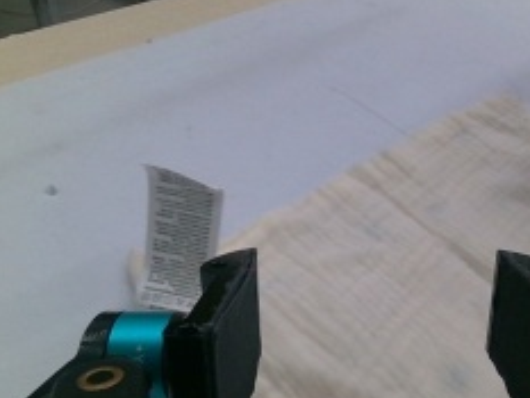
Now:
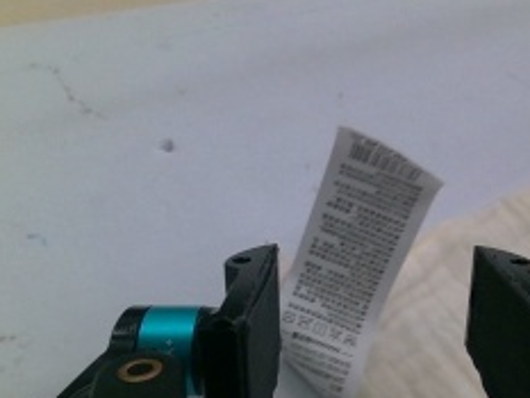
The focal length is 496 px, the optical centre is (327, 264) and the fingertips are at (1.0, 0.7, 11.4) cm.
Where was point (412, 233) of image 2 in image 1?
[217, 224]
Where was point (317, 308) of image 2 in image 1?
[166, 287]
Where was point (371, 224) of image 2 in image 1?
[189, 222]
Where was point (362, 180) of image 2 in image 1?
[174, 195]
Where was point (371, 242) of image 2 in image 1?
[192, 235]
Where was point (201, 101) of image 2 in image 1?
[75, 151]
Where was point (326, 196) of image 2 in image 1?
[154, 209]
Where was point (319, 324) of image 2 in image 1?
[168, 297]
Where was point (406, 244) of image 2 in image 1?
[214, 232]
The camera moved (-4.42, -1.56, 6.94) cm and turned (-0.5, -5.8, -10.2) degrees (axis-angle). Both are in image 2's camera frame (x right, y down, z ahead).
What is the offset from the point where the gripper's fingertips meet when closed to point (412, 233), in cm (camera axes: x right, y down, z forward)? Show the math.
In image 1: (217, 224)
Lens distortion: small
With the camera's turn undone = (217, 224) rotated by (0.5, 5.8, 10.2) degrees = (277, 206)
Parallax in x = 277 - 412 = -135 px
Pixels from centre = 277 - 327 = -50 px
Depth = (focal length * move right - pixels from centre * move ahead) / parallax = (496 * (-4.42) - (-50) * 6.94) / (-135) = (-2192.32 - (-347)) / (-135) = -1845.32 / (-135) = 13.7 cm
Right of the camera = (x - centre x) * depth / focal length = (412 - 327) * 13.7 / 496 = 2.3 cm
Down from the camera = (y - centre y) * depth / focal length = (233 - 264) * 13.7 / 496 = -0.9 cm
Offset = (right, down, depth) - fingertips = (2.3, -0.9, 13.7) - (1.0, 0.7, 11.4) = (1.3, -1.6, 2.3) cm
If I closed now, would that point be between the fingertips? no
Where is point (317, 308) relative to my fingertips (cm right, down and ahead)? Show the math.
In image 1: (166, 287)
Lens distortion: small
With the camera's turn undone = (166, 287) rotated by (0.5, 5.8, 10.2) degrees = (219, 258)
Parallax in x = 219 - 317 = -98 px
Pixels from centre = 219 - 327 = -108 px
Depth = (focal length * move right - pixels from centre * move ahead) / parallax = (496 * (-4.42) - (-108) * 6.94) / (-98) = (-2192.32 - (-749.52)) / (-98) = -1442.8 / (-98) = 14.7 cm
Right of the camera = (x - centre x) * depth / focal length = (317 - 327) * 14.7 / 496 = -0.3 cm
Down from the camera = (y - centre y) * depth / focal length = (308 - 264) * 14.7 / 496 = 1.3 cm
Offset = (right, down, depth) - fingertips = (-0.3, 1.3, 14.7) - (1.0, 0.7, 11.4) = (-1.3, 0.6, 3.3) cm
If I closed now, would that point be between the fingertips? no
